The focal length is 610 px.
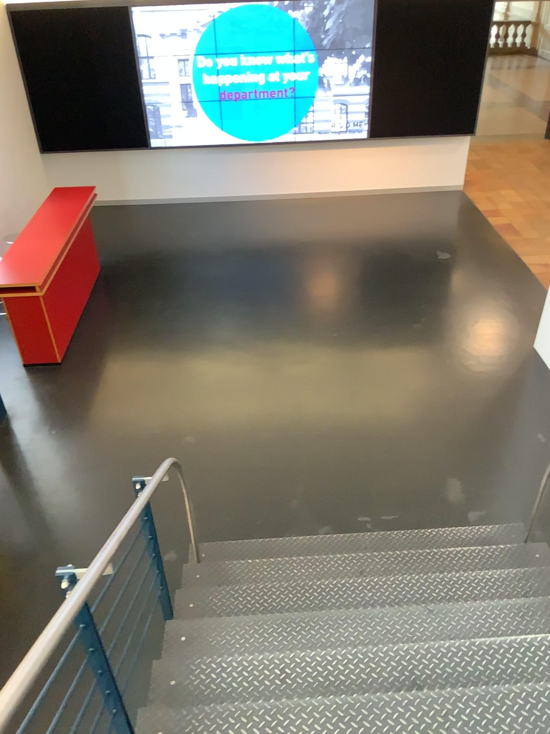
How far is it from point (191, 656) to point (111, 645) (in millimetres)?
388

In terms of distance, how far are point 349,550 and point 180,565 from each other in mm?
1019

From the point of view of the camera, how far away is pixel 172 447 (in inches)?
192

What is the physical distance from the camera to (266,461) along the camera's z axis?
4.72m

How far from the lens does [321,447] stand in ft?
15.9

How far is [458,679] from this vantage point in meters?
2.38

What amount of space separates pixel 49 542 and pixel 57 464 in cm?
76

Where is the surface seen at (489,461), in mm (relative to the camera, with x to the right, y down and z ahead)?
(1640, 778, 4645)

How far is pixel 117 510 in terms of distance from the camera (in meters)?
4.30

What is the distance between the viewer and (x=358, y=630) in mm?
2785

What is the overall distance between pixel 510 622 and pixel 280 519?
177 cm

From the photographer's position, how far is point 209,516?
4.27m

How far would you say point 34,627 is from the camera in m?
3.54

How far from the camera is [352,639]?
8.91 feet

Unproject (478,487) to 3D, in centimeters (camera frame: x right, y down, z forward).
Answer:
(148, 93, 442)

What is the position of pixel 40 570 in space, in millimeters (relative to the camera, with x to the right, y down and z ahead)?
(-1495, 1352, 3914)

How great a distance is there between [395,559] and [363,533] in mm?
452
